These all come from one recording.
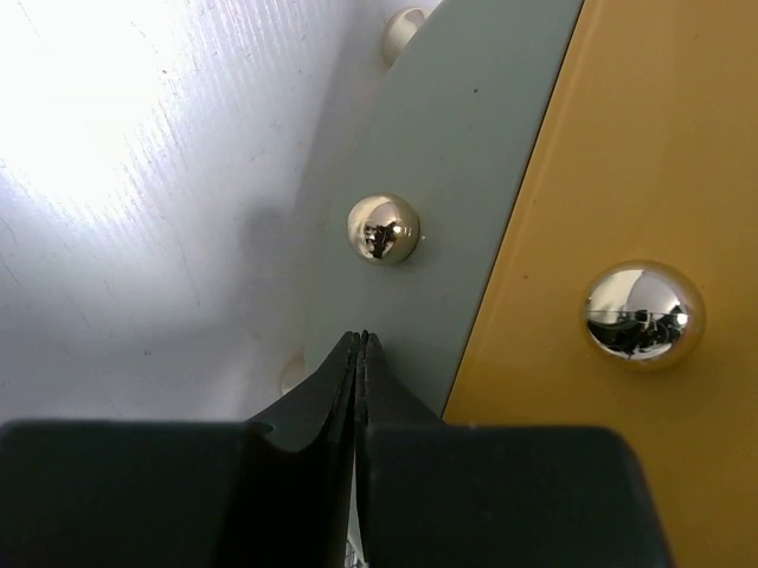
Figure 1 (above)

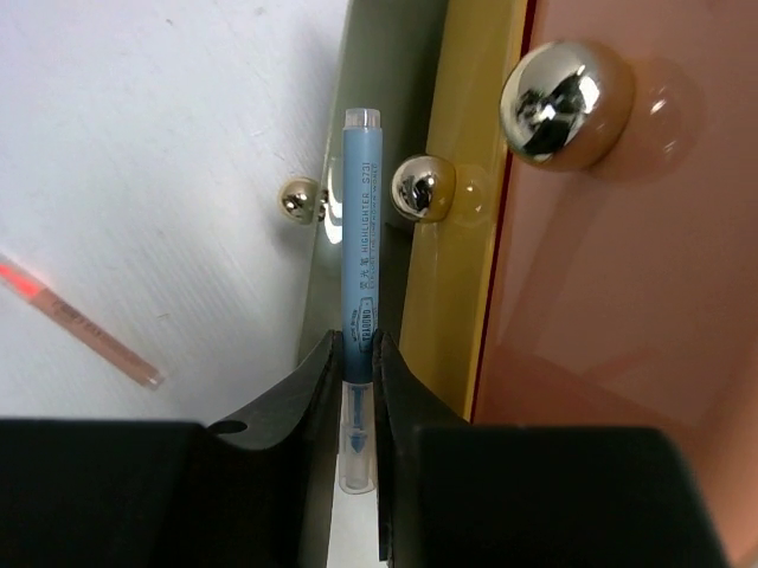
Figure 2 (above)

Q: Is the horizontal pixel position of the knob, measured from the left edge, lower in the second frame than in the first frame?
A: no
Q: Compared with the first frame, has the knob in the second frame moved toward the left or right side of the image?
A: right
